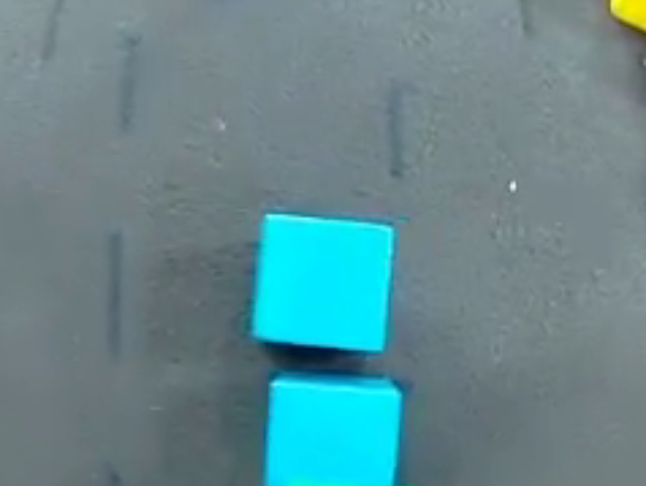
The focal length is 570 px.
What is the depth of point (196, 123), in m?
0.163
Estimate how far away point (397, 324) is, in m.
0.162
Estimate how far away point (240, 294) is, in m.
0.161
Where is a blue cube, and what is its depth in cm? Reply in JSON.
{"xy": [321, 267], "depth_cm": 13.3}
